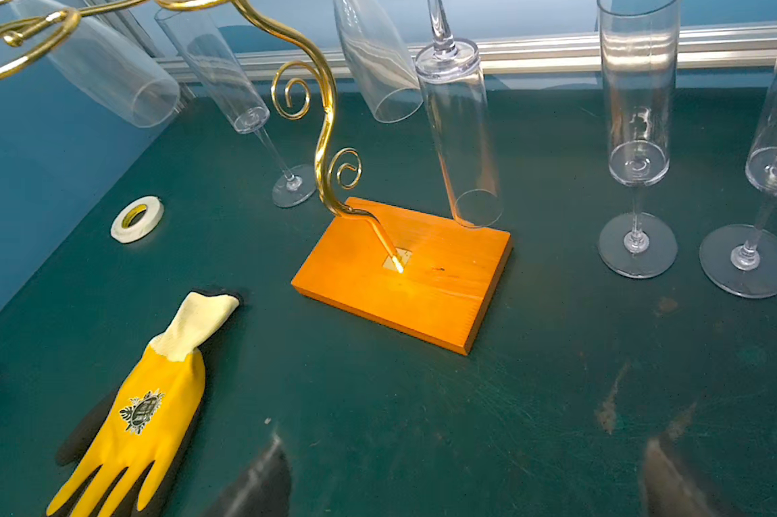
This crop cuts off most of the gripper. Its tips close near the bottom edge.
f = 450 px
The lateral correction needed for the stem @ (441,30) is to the left.
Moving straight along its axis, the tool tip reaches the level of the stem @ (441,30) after 25.4 cm.
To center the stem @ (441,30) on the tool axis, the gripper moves 1.1 cm to the left and 5.3 cm up.
